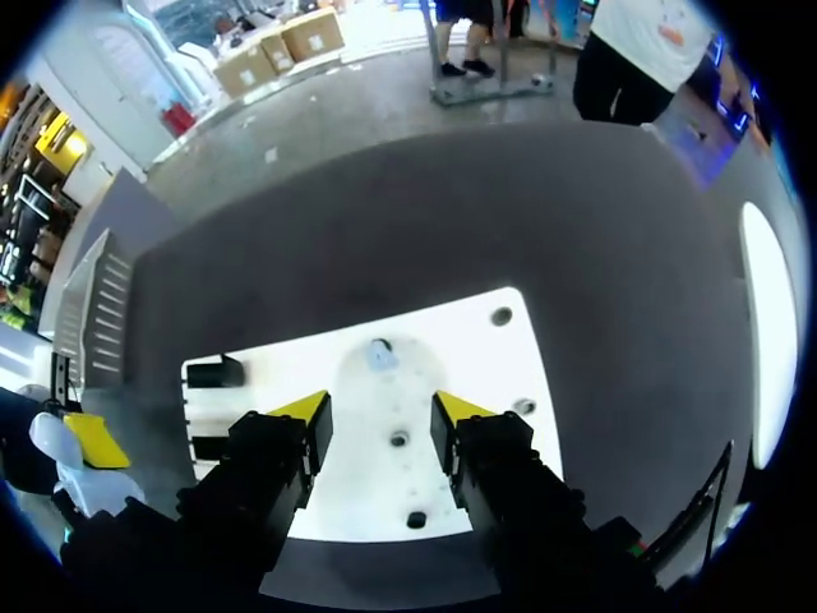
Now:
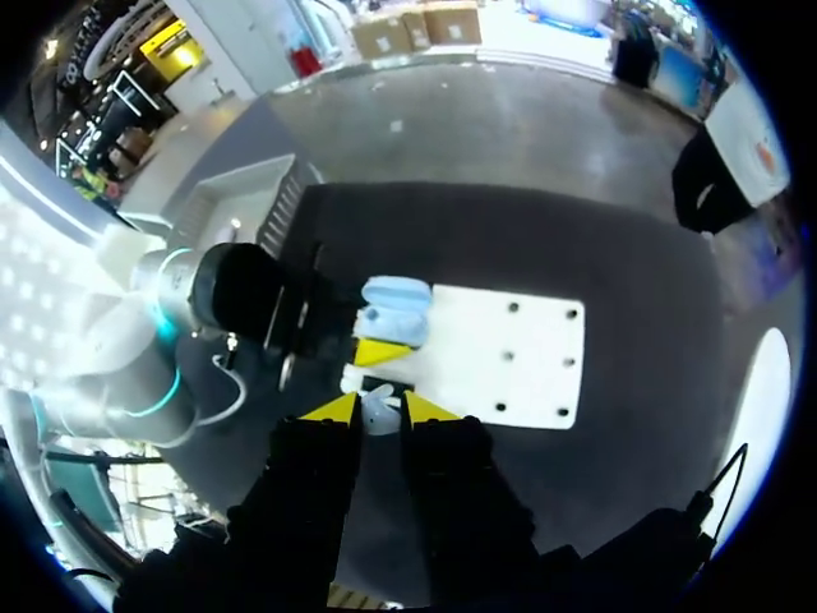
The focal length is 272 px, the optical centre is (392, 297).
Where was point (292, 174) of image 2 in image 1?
[111, 251]
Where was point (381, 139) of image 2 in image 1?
[257, 173]
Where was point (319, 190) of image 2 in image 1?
[144, 258]
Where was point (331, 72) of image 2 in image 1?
[205, 121]
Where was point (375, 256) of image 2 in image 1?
[187, 324]
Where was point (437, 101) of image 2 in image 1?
[307, 116]
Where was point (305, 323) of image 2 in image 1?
moved
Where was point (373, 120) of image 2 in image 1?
[248, 157]
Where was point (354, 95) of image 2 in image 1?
[228, 137]
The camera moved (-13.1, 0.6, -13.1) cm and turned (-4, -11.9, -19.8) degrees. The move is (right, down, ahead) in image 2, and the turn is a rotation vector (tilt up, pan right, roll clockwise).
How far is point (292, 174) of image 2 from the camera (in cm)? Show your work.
Same point in image 1: (111, 251)
Lens distortion: too large to triangulate
Estimated depth: about 41.7 cm
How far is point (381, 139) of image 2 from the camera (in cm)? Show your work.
Same point in image 1: (257, 173)
Lens distortion: too large to triangulate
Estimated depth: about 155.7 cm
